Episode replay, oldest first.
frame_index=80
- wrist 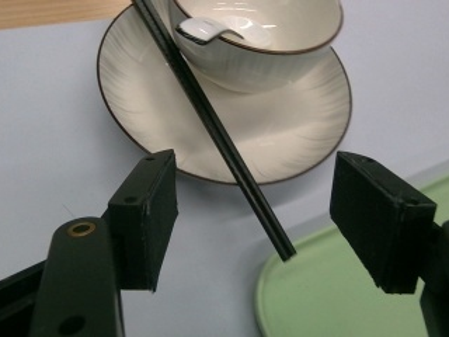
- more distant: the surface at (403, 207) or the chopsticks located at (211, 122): The chopsticks located at (211, 122).
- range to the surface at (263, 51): 16.8 cm.
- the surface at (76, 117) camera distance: 21.5 cm.
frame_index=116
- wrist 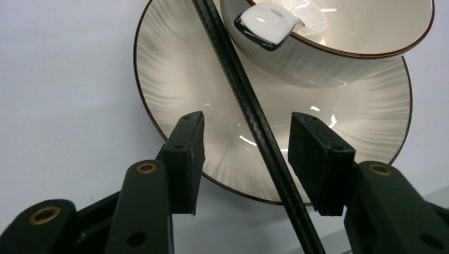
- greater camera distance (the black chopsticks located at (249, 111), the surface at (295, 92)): The surface at (295, 92).
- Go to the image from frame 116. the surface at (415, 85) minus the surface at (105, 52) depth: 3.7 cm.
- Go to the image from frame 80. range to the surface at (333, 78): 23.9 cm.
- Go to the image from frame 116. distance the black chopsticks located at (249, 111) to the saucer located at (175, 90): 6.4 cm.
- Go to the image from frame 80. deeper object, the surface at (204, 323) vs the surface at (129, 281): The surface at (204, 323).
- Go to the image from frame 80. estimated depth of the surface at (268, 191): 21.5 cm.
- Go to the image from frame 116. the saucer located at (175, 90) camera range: 15.1 cm.
